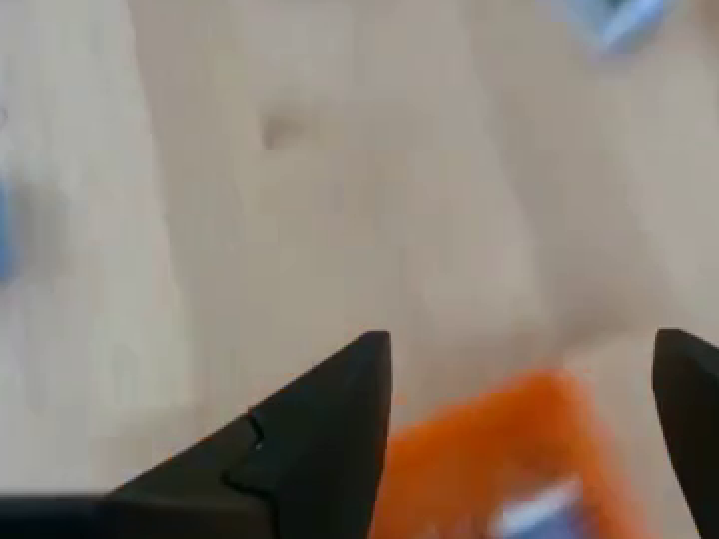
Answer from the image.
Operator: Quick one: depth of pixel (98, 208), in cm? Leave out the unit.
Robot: 29.1
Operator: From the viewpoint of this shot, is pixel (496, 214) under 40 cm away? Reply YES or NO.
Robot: YES
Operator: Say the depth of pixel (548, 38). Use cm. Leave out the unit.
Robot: 25.8
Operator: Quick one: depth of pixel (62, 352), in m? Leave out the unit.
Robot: 0.286
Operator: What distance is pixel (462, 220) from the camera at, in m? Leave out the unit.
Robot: 0.255
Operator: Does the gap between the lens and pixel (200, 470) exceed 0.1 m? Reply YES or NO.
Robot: NO
